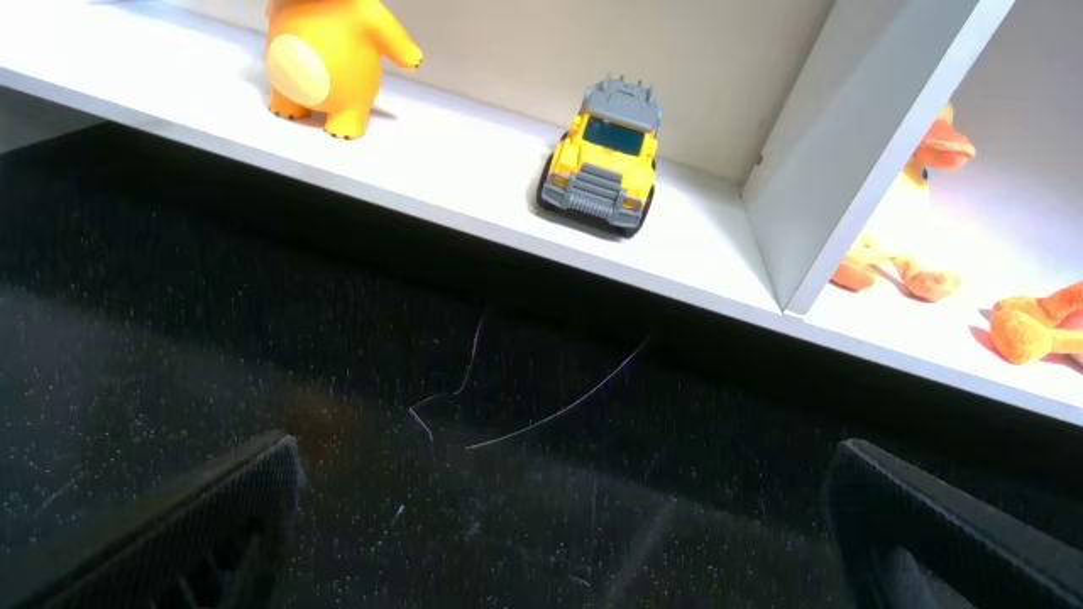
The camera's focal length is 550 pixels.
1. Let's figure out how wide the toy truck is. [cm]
In reality, the toy truck is 5.3 centimeters wide.
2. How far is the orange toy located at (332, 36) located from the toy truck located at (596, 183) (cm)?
The distance separating the orange toy located at (332, 36) and the toy truck located at (596, 183) is roughly 16.9 centimeters.
